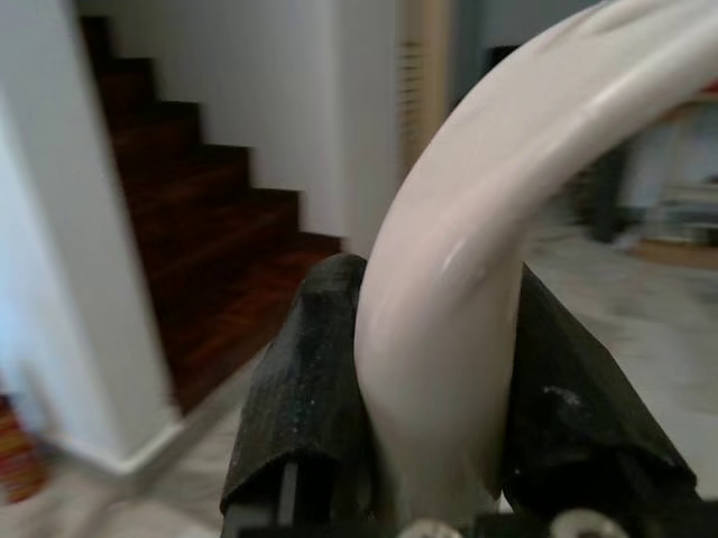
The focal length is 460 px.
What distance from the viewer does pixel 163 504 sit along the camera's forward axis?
89.8cm

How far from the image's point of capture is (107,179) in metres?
0.806

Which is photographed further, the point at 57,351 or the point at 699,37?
the point at 57,351

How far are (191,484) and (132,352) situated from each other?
1.011ft

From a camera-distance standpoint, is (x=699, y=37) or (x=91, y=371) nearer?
(x=699, y=37)

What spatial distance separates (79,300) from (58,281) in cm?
4.5

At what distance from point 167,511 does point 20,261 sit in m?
0.537

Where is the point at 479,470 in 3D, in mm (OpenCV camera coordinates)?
(16, 29, 62)

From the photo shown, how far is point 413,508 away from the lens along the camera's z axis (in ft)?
0.212

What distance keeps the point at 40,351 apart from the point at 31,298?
0.115 m

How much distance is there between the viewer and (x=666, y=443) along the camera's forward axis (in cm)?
7.0

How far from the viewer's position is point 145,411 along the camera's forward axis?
0.905 m

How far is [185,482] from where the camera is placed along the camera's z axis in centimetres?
94.3

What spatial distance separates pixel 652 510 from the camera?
64 millimetres

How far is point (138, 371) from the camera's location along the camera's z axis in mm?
880

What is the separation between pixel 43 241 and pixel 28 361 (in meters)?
0.299

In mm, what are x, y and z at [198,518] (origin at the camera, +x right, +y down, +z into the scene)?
(-306, 489, 863)

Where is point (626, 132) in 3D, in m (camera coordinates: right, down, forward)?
(0.038, -0.018, 0.064)

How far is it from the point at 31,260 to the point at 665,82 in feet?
3.011

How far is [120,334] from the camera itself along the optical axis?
2.763ft

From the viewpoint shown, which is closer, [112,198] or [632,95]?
[632,95]
